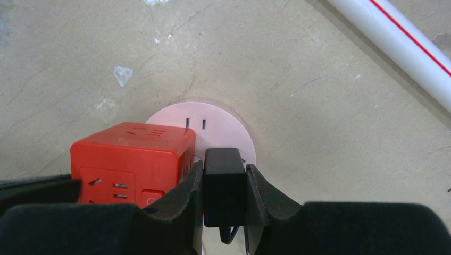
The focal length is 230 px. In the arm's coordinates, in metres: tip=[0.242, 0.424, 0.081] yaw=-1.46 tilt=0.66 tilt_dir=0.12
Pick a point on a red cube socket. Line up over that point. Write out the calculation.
Red cube socket: pixel (132, 159)
Going straight down, the gripper lands at: (226, 171)
Offset right in the picture ≈ -0.050 m
Offset up in the picture ≈ 0.015 m
Picture right, in the arm's axes = (cos(yaw), sin(yaw)) = (cos(-1.46), sin(-1.46)) = (0.111, -0.994)
Picture up, in the arm's axes = (-sin(yaw), cos(yaw)) = (0.994, 0.111)
Move = offset right × picture right + offset up × picture up = -0.050 × (0.111, -0.994) + 0.015 × (0.994, 0.111) = (0.009, 0.051) m
New position = tip + move = (0.242, 0.424) + (0.009, 0.051) = (0.251, 0.475) m
Length of the move = √(0.009² + 0.051²) = 0.052 m
Lined up before moving (within 0.02 m)? 0.052 ≥ 0.02, so no
